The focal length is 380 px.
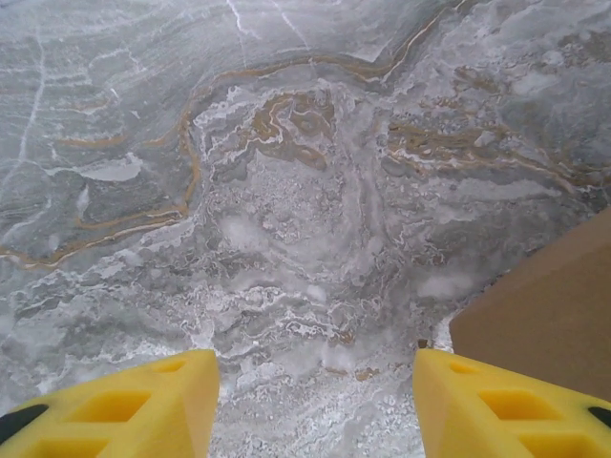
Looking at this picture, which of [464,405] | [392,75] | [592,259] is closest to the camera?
[464,405]

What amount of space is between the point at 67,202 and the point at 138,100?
0.063 m

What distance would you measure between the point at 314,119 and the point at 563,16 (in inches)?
8.46

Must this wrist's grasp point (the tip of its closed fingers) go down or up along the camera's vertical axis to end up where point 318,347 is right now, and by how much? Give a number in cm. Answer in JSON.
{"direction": "down", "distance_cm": 2.2}

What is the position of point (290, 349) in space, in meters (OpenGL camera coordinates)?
(-0.009, -0.057, -0.177)

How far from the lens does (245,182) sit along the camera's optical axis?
0.194m

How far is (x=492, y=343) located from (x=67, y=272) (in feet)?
0.615

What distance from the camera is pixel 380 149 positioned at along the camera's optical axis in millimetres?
214

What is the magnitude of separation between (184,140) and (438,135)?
0.478 ft

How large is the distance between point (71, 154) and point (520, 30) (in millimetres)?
295

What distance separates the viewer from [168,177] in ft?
0.614

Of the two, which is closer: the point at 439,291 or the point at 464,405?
the point at 464,405

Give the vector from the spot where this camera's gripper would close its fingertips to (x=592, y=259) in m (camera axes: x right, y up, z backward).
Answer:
(0.079, 0.027, -0.012)

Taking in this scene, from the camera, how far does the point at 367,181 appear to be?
207 millimetres

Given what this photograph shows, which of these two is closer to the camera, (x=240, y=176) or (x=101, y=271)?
(x=101, y=271)

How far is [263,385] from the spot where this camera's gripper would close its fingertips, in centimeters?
8.9

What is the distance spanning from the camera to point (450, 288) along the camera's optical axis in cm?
20.0

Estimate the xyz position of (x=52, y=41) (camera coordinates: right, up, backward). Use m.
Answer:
(-0.135, 0.099, -0.194)

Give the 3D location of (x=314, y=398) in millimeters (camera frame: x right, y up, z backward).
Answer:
(2, -78, -173)

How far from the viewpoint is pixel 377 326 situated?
0.187 m

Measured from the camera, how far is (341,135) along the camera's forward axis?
0.694 ft

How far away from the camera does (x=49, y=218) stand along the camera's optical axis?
17.2 centimetres

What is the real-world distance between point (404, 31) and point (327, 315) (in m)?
0.187

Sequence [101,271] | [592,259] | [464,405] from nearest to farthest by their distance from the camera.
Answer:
[464,405] → [592,259] → [101,271]

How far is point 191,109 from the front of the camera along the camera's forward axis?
0.652ft

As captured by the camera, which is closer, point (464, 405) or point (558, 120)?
point (464, 405)

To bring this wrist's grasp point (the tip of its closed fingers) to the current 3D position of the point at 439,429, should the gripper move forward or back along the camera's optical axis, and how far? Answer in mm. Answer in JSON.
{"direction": "back", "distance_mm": 17}
